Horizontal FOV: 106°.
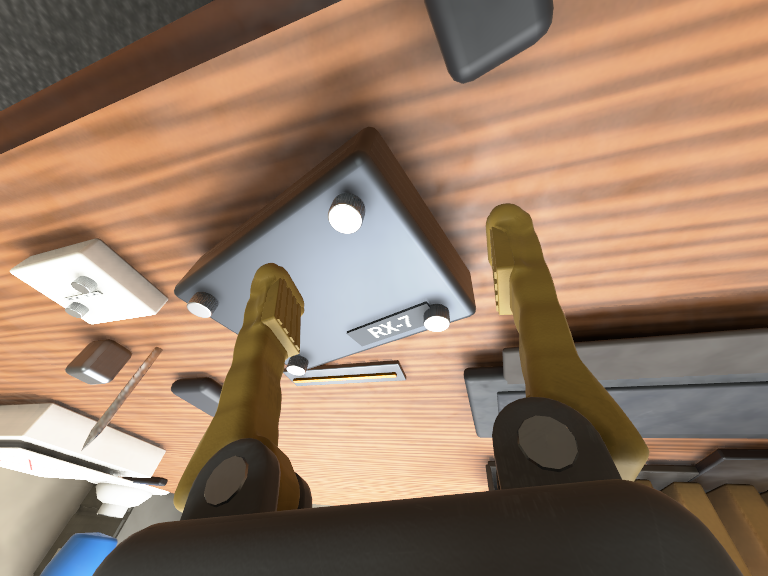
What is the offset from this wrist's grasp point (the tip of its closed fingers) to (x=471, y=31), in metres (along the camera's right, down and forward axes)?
(0.039, -0.105, -0.003)

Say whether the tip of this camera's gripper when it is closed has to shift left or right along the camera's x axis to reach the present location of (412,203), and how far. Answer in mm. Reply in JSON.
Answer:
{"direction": "right", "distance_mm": 20}

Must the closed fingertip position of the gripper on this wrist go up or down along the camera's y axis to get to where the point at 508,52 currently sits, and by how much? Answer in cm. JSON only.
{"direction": "up", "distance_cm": 10.0}

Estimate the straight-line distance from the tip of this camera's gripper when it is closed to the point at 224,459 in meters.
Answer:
0.09

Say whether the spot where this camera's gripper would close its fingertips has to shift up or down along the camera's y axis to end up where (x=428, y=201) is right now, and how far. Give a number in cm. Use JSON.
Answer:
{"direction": "up", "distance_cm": 6.2}

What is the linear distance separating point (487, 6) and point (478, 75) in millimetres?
26

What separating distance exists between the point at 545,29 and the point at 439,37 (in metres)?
0.05

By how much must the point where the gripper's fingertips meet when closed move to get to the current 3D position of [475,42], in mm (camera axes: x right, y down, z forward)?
(42, -102, -1)

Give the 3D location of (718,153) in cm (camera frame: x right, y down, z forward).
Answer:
(23.2, -9.3, 20.0)

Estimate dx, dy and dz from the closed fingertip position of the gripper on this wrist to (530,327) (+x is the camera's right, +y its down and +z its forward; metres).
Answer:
(0.036, 0.022, -0.062)

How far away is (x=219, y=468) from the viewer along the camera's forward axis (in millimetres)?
63

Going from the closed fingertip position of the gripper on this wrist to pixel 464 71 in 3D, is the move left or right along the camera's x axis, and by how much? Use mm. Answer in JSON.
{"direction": "right", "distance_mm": 39}

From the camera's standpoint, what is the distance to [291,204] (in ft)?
0.64

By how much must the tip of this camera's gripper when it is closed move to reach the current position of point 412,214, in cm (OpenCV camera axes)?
(1.9, -3.9, 6.5)

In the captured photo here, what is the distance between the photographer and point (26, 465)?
83.8 cm

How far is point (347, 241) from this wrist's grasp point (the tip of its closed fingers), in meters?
0.08

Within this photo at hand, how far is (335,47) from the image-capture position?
0.18m

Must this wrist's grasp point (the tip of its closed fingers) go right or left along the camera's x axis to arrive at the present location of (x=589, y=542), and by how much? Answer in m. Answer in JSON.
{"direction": "right", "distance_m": 0.022}

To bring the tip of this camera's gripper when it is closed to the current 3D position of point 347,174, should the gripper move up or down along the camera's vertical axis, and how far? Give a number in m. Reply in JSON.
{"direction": "up", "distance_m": 0.057}

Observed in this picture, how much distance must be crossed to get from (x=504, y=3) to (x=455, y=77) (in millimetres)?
32
